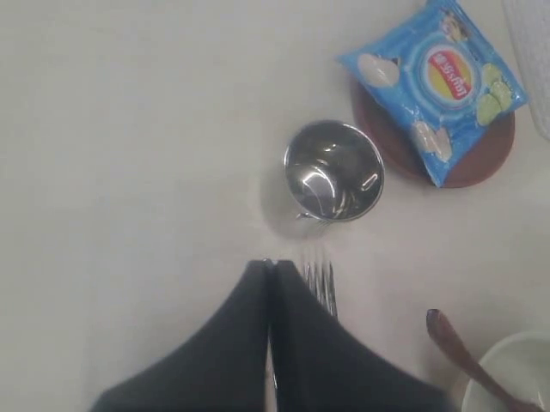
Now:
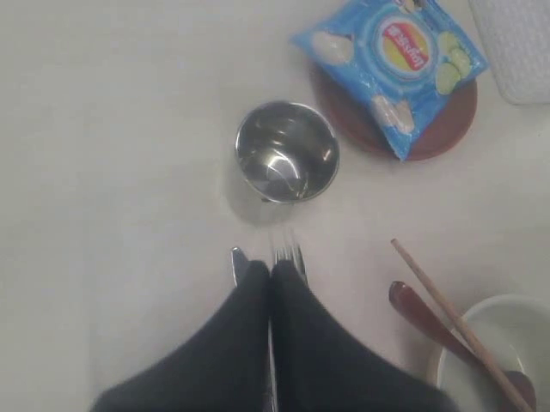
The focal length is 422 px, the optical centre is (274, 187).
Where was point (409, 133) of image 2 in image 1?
[446, 161]
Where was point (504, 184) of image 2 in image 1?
[535, 219]
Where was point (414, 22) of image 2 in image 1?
[460, 52]
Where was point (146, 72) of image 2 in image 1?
[193, 81]
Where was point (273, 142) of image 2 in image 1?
[316, 159]
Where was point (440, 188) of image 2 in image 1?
[473, 218]
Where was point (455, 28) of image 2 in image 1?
[499, 61]
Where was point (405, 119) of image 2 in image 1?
[443, 147]
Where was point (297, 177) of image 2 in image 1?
[334, 196]
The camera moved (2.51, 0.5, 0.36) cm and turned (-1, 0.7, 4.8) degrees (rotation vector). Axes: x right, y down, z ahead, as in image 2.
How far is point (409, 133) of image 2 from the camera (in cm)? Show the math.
Same point in image 1: (446, 161)
Lens distortion: small
Without the rotation = (446, 161) rotated by (1, -0.7, -4.8) degrees = (437, 140)
Shift in x = 437 - 409 = 28 px
Pixels from centre = 437 - 274 = 163 px
Depth = (focal length · move right - pixels from centre · move ahead) / shift = (422 · 2.51 - 163 · 0.36) / 28 = (1059.22 - 58.68) / 28 = 1000.54 / 28 = 35.7 cm
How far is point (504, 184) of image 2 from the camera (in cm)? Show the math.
Same point in image 1: (535, 219)
Lens distortion: small
Without the rotation = (535, 219) rotated by (1, -0.7, -4.8) degrees = (529, 190)
Shift in x = 529 - 504 = 25 px
Pixels from centre = 529 - 274 = 255 px
Depth = (focal length · move right - pixels from centre · move ahead) / shift = (422 · 2.51 - 255 · 0.36) / 25 = (1059.22 - 91.8) / 25 = 967.42 / 25 = 38.7 cm
